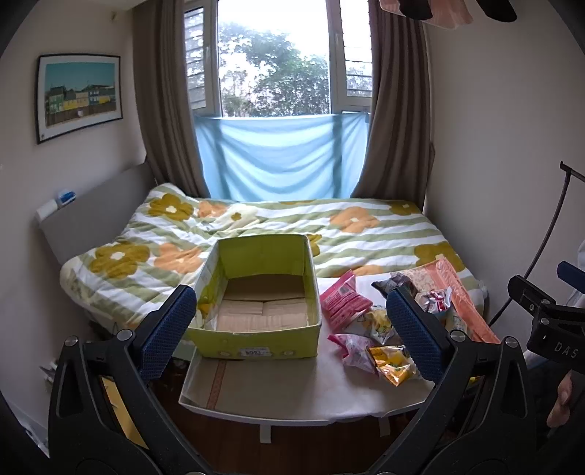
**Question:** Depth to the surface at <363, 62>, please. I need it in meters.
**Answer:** Around 1.360 m

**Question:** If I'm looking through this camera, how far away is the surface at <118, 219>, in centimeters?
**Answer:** Around 109.3 cm

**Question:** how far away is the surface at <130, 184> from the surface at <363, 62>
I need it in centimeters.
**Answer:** Around 194.6 cm

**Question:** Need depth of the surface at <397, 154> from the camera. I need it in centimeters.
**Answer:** Around 147.4 cm

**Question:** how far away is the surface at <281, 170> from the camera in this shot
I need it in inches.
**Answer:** Around 63.8 in

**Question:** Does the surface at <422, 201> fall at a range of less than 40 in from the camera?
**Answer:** No

